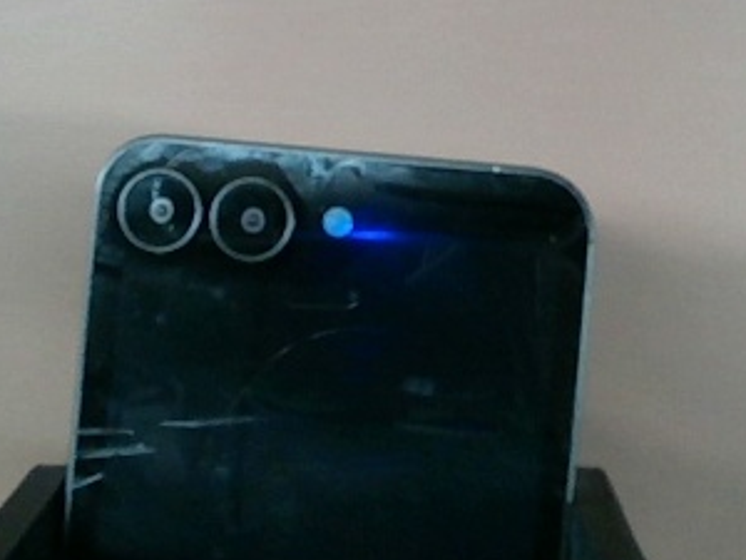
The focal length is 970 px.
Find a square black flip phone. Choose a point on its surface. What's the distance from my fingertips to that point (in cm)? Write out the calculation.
Where the fingertips would meet: at (325, 506), depth ≈ 16.4 cm
Square black flip phone: at (319, 464), depth ≈ 13.9 cm
Forward = object depth − fingertip depth = 13.9 − 16.4 = -2.5 cm
Right of the fingertips ≈ 0.1 cm
Down from the fingertips ≈ -1.5 cm
Straight-line distance = √(forward² + right² + down²) = √((-2.5)² + 0.1² + (-1.5)²) = 2.9 cm
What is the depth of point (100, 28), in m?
0.20
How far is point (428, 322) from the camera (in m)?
0.14
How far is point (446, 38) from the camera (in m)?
0.21
